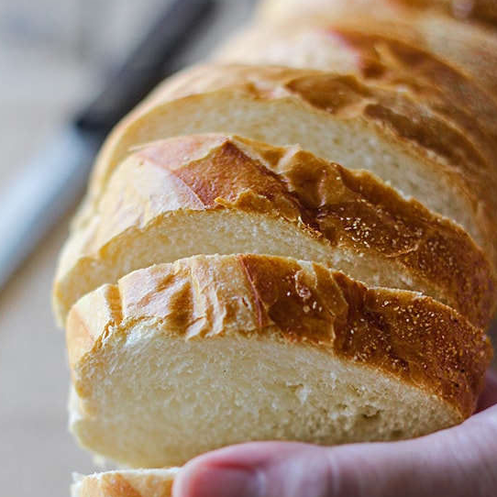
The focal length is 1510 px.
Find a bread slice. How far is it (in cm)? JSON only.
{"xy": [268, 222], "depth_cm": 32.4}
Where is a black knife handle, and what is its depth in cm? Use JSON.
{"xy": [147, 61], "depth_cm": 53.7}
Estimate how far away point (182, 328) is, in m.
0.306
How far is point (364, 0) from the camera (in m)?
0.454
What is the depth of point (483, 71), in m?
0.416
